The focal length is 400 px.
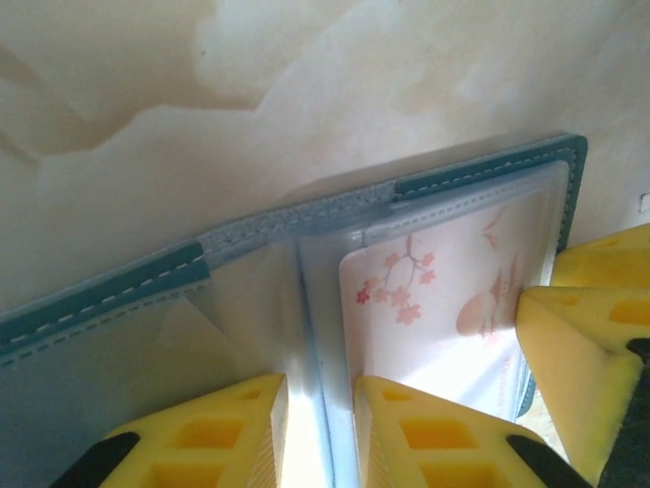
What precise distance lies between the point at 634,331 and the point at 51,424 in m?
0.11

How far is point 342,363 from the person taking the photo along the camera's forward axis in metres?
0.09

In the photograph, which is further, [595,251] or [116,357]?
[595,251]

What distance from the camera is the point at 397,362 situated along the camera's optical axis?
94 mm

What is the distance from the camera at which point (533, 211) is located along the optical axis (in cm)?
9.7

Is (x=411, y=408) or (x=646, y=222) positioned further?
(x=646, y=222)

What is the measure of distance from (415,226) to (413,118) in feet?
0.07

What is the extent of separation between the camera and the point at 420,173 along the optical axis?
8.7cm

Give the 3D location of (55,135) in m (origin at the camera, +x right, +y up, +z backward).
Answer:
(-0.039, 0.017, -0.058)

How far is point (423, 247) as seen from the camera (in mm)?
84

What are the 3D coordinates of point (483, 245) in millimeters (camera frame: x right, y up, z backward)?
(38, 0, -92)

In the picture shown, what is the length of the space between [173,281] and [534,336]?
0.280ft

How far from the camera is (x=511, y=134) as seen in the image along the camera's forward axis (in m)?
0.10

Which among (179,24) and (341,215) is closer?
(179,24)

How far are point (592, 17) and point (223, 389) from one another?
115 mm

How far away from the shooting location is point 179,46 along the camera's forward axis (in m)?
0.06

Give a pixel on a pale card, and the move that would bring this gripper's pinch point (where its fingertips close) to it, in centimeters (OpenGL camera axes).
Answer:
[437, 305], offset (2.7, 2.1, 0.1)

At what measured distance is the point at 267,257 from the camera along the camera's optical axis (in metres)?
0.08
